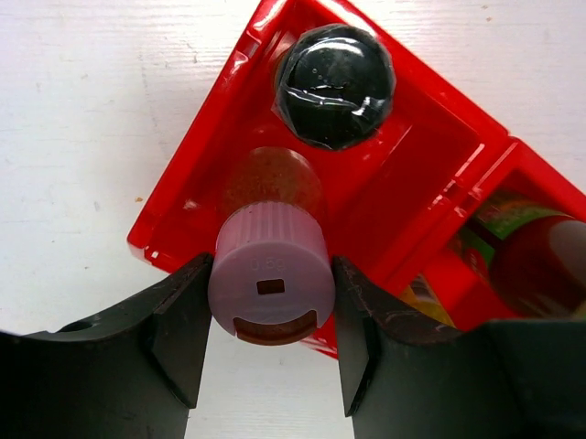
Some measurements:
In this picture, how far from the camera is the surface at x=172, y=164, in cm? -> I'd say 15.9 centimeters.
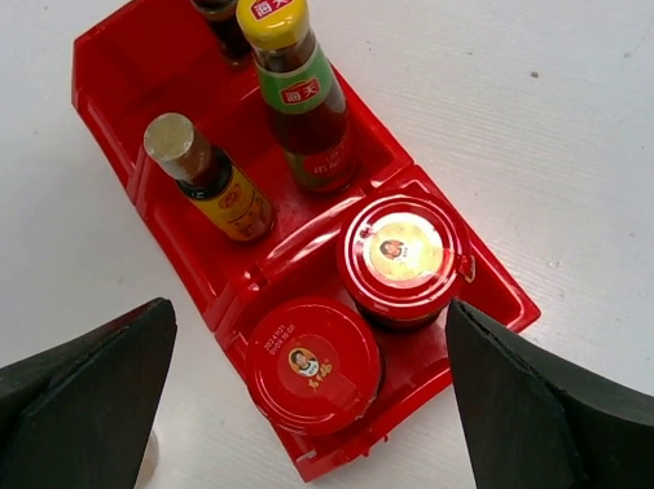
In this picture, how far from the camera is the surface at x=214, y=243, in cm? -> I'd say 41.0 centimeters.
